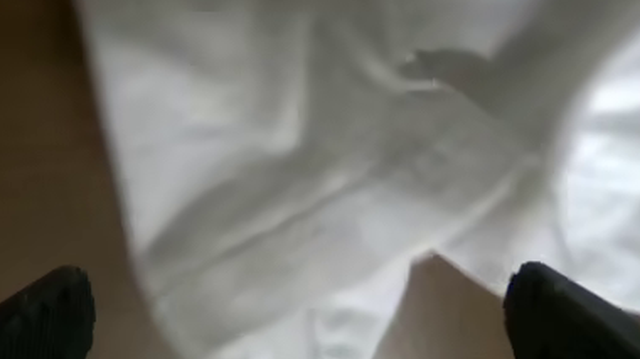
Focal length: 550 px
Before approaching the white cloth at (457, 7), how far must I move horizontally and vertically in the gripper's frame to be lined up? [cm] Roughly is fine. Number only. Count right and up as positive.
(4, 3)

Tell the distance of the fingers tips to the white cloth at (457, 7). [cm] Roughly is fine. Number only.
9

